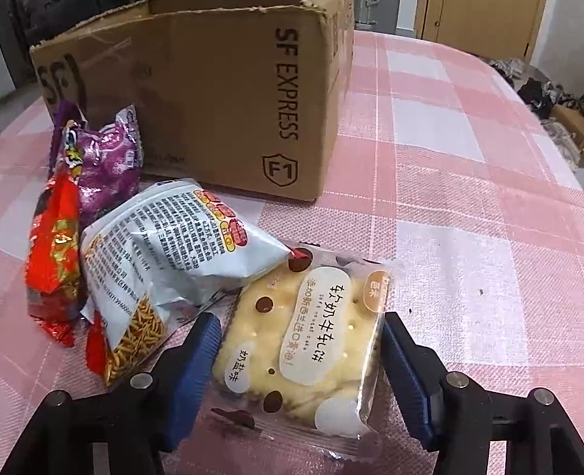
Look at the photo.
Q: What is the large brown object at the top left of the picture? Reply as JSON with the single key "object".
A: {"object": "cardboard box"}
Q: Is pixel (339, 130) nearer the camera than the nougat cracker pack at (309, 344) is? True or false?
A: False.
Q: please estimate depth for the cardboard box at (206, 93)
Measure in millimeters. Roughly is fine. Tell me briefly.
A: Maybe 141 mm.
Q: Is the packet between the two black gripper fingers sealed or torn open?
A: It looks sealed.
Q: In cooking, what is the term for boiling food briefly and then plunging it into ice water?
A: Blanching
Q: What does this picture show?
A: A black two-fingered gripper reaches around a wrapped snack on a pink and white checked tablecloth, with other shiny snack packets and a cardboard box beside it.
Q: Does pixel (287, 211) or pixel (260, 455) sit farther from the camera? Answer in a sentence.
A: I'd go with pixel (287, 211).
Q: 100 mm — is pixel (313, 239) closer than that to the camera? True or false?
A: False.
